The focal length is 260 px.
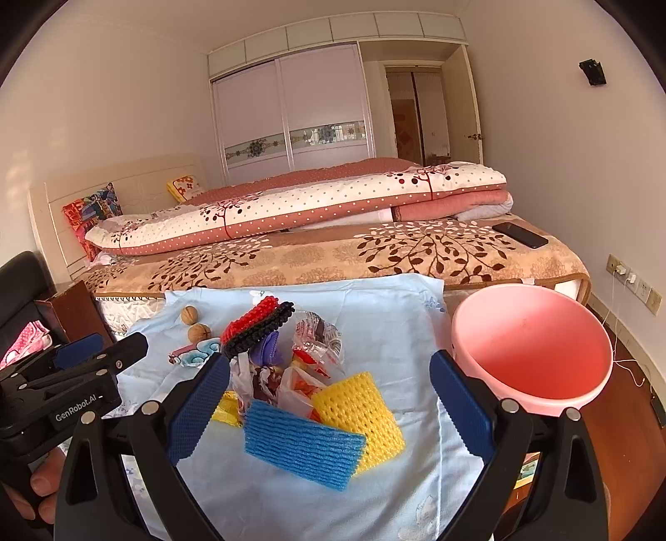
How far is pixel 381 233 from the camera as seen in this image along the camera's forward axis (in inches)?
23.67

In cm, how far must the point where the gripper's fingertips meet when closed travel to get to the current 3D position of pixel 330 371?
15.3

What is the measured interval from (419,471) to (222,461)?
17.1 centimetres

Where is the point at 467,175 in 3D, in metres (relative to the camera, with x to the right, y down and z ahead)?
(0.364, -0.286, 0.570)

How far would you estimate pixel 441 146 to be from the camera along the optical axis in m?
2.95

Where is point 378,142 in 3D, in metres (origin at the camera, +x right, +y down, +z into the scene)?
(0.560, -1.645, 2.654)

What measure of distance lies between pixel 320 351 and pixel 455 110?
326.4 centimetres

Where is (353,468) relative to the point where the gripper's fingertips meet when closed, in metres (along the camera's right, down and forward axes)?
(0.014, 0.085, 0.006)

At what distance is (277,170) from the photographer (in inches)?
101.30

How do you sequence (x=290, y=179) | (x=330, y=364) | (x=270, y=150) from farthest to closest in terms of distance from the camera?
(x=270, y=150)
(x=290, y=179)
(x=330, y=364)

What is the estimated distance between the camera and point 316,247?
598mm

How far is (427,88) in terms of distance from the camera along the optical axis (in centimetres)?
255.6

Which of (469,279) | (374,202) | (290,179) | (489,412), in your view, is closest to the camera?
(489,412)

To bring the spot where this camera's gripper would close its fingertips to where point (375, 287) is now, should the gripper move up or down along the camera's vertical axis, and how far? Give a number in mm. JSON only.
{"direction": "up", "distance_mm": 29}

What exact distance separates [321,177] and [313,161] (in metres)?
1.13

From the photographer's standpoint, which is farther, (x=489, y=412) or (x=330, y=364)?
(x=330, y=364)

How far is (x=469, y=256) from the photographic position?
0.46 meters

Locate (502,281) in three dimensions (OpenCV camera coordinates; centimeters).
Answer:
(33.6, -0.2, 42.2)

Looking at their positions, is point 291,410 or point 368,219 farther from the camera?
point 368,219

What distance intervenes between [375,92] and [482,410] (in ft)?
10.99

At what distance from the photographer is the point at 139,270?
699mm

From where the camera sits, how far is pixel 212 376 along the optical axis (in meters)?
0.09

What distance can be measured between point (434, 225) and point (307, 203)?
0.35m

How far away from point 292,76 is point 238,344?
289.8cm

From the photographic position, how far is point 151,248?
2.679 feet

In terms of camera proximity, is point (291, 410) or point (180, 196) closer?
point (291, 410)

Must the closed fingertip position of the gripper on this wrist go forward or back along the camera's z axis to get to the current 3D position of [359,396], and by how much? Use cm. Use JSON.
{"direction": "forward", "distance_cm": 6.0}
